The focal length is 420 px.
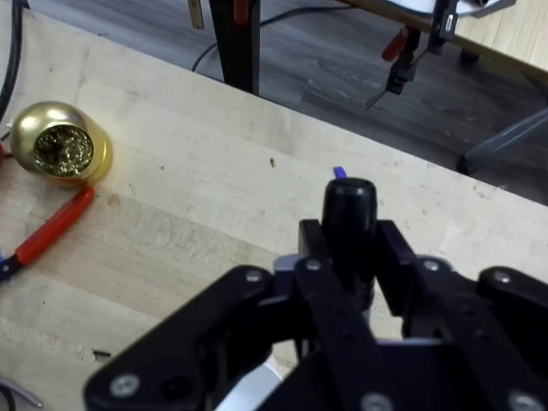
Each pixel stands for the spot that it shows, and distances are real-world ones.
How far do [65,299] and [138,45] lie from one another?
1267 millimetres

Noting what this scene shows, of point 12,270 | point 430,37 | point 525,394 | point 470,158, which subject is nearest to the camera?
point 525,394

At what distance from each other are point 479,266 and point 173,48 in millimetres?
1318

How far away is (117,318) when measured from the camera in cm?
38.2

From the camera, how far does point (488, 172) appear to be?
139.2cm

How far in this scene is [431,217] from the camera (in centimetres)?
40.7

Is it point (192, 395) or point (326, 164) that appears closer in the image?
point (192, 395)

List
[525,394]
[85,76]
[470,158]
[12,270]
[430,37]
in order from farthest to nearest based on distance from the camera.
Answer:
1. [470,158]
2. [430,37]
3. [85,76]
4. [12,270]
5. [525,394]

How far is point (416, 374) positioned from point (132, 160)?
1.184 ft

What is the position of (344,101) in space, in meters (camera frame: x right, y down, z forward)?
(0.232, -0.342, 1.381)

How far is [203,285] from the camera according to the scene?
389 mm

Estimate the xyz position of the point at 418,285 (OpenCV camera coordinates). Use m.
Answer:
(0.041, 0.023, 0.119)

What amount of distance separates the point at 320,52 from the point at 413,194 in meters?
1.11

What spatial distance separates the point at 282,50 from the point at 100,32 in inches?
24.94

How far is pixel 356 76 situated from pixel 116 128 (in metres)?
1.14

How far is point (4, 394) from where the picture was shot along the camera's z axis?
366mm

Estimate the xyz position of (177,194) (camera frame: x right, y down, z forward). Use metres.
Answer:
(-0.092, -0.010, 0.397)

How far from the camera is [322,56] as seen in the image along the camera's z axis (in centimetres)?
139.4

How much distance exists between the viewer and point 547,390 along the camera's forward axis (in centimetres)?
7.3

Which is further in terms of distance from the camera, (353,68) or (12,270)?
(353,68)

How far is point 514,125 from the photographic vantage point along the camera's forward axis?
1.29m

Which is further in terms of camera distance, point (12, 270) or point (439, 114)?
point (439, 114)

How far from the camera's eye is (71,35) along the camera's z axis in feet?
1.34
